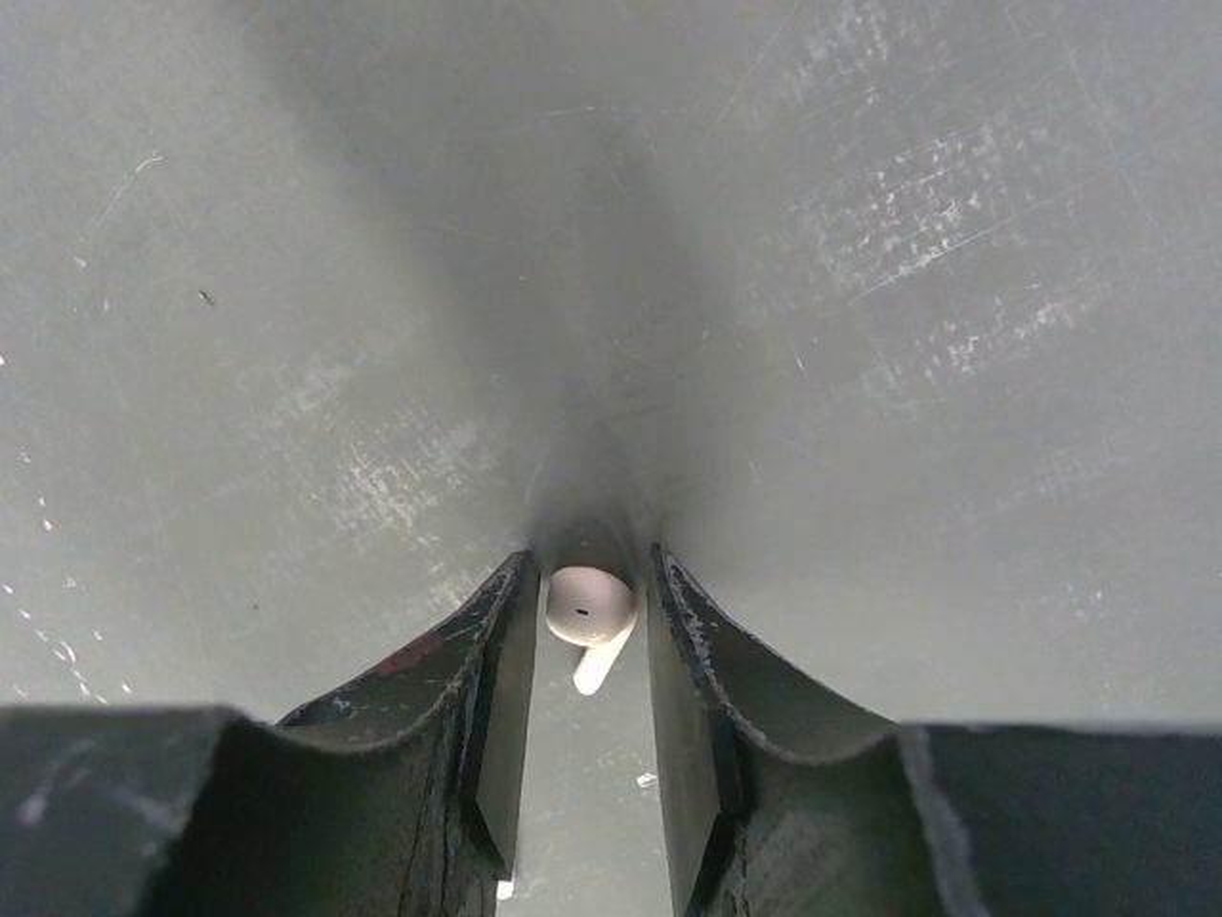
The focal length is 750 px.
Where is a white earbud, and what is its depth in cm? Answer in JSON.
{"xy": [592, 606], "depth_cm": 14.8}
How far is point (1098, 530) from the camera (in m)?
0.137
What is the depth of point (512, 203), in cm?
12.4
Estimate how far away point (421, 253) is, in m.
0.129
